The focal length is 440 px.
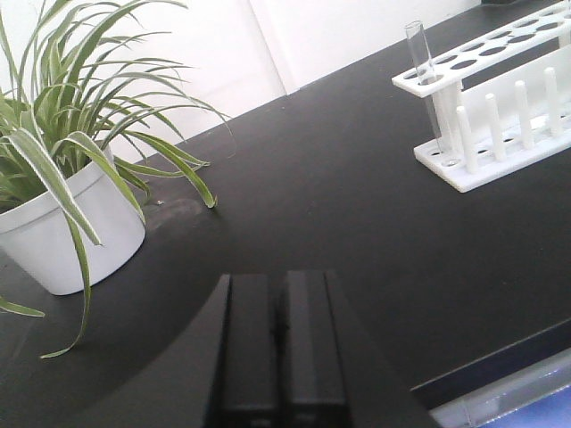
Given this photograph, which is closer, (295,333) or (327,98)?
(295,333)

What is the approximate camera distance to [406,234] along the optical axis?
0.385 metres

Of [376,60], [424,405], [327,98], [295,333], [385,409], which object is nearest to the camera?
[385,409]

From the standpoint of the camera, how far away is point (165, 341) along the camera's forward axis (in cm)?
38.9

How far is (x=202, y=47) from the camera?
0.864 metres

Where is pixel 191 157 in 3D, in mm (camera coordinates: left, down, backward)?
(144, -64, -741)

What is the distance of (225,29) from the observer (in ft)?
2.815

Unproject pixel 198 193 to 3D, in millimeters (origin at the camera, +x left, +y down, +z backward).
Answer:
(115, -2, -650)

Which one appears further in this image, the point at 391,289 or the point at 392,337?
the point at 391,289

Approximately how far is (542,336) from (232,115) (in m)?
0.755

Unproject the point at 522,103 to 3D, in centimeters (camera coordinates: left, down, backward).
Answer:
(-22.0, -8.2, -39.9)

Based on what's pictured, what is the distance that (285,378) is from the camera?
79mm

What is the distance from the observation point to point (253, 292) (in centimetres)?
10.5

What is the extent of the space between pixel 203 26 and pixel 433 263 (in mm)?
683

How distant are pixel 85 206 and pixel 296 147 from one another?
302mm

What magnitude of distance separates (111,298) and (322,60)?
64.4 centimetres

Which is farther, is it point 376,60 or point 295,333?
point 376,60

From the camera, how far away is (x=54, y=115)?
1.606ft

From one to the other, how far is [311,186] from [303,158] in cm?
9.2

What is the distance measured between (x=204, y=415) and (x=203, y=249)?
444 millimetres

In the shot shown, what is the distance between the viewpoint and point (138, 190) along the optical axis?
0.762 m

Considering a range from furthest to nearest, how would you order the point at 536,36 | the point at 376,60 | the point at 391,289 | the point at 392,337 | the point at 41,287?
the point at 376,60
the point at 41,287
the point at 536,36
the point at 391,289
the point at 392,337

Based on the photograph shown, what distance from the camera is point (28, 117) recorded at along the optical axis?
42.6cm
